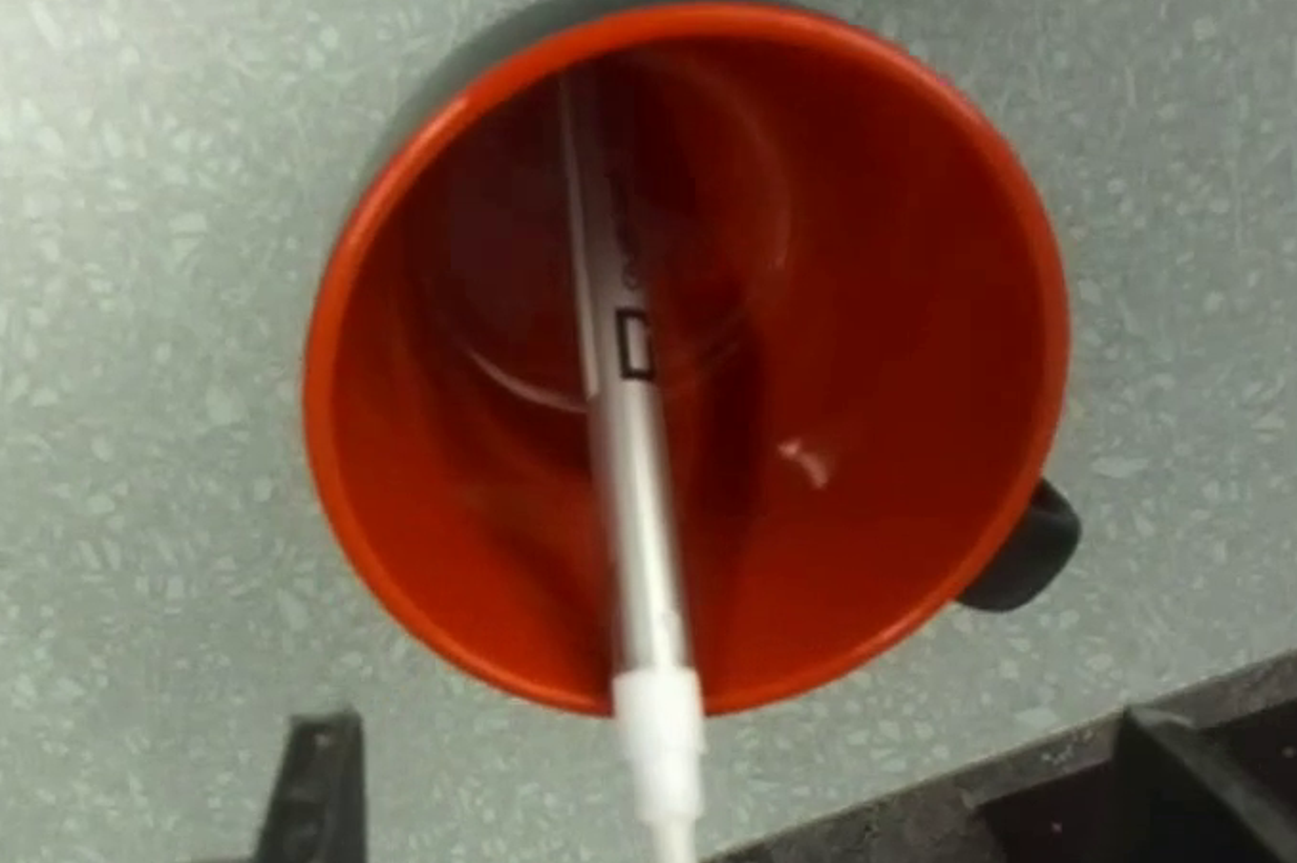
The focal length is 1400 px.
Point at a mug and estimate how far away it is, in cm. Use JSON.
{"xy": [908, 378], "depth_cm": 19.5}
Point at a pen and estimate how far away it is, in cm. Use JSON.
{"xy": [635, 474], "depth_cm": 18.5}
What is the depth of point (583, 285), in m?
0.196
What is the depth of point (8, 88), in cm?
22.6
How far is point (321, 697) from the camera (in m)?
0.288
